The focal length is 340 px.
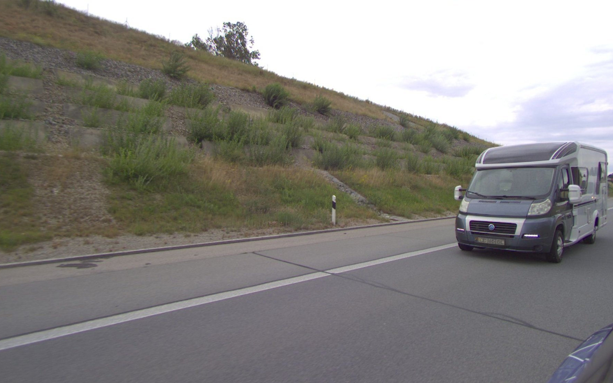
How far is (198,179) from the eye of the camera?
13.2m

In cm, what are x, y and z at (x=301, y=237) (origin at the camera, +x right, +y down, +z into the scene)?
(-14, 134, 1040)

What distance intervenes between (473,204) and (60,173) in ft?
38.5

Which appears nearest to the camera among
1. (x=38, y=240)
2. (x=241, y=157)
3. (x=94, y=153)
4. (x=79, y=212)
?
(x=38, y=240)

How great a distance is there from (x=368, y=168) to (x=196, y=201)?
46.7 ft

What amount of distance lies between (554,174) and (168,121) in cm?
1802

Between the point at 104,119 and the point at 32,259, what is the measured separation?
12.4m

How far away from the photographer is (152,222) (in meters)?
9.88

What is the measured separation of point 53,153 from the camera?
1144 cm

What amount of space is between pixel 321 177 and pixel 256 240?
28.4 feet

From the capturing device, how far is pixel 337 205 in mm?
14970

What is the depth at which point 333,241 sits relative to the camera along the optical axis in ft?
31.6

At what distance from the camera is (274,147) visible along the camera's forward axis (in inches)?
782

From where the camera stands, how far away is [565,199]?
735cm

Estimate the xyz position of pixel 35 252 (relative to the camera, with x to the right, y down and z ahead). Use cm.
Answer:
(-563, 122, 711)

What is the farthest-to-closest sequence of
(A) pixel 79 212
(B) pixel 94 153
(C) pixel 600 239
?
(B) pixel 94 153 > (C) pixel 600 239 > (A) pixel 79 212

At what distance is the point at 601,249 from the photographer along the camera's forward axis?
838 centimetres

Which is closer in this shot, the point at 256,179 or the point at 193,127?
the point at 256,179

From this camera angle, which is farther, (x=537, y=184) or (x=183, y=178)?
(x=183, y=178)

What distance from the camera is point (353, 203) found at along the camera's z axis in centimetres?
1597

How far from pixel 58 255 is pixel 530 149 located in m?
11.8

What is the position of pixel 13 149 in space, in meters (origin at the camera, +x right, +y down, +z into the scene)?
(-10.21, -1.42, 11.84)

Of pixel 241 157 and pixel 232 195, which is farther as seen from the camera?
pixel 241 157
